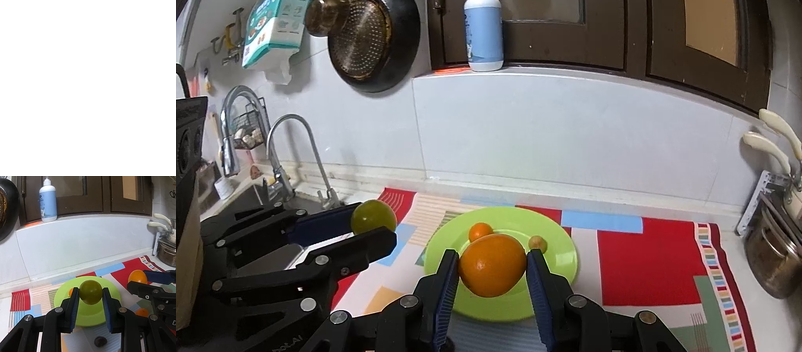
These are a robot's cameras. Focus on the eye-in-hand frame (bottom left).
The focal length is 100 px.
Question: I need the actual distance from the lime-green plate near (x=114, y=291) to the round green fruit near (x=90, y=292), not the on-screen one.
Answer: 25.9cm.

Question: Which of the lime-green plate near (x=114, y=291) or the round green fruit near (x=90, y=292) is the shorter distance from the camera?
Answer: The round green fruit.

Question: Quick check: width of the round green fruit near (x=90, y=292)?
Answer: 2.6cm.

